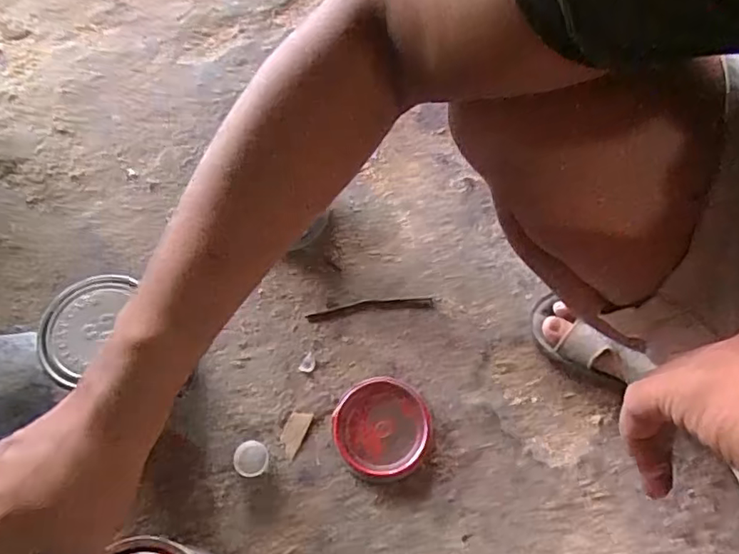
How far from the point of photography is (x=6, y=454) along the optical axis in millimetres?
290

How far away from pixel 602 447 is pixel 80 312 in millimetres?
532

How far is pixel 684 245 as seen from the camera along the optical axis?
0.303 meters

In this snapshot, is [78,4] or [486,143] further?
[78,4]

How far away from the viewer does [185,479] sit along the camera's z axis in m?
0.572

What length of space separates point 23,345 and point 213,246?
439 mm

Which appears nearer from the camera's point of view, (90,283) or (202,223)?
(202,223)

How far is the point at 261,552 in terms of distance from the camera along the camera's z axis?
1.824ft

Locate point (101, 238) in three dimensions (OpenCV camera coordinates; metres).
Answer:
(-0.325, -0.046, 0.691)

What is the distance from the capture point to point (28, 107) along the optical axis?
784 mm

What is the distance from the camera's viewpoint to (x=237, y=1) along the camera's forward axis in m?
0.892

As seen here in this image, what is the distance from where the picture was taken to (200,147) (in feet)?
2.477

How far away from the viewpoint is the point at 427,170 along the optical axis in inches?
29.17

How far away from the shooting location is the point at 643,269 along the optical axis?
31.7cm

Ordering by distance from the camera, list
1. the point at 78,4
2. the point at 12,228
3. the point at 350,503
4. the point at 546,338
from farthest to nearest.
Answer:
1. the point at 78,4
2. the point at 12,228
3. the point at 546,338
4. the point at 350,503

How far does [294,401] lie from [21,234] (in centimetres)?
39.8

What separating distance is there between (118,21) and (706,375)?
38.37 inches

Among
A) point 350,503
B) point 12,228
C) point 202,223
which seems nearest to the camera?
point 202,223

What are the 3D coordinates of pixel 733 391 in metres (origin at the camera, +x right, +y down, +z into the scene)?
(0.121, 0.038, 0.190)

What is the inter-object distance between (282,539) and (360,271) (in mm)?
302

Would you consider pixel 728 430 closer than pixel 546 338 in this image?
Yes

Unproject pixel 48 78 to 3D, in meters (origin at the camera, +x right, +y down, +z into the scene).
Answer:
(-0.459, -0.285, 0.816)

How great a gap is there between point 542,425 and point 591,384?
7.5cm
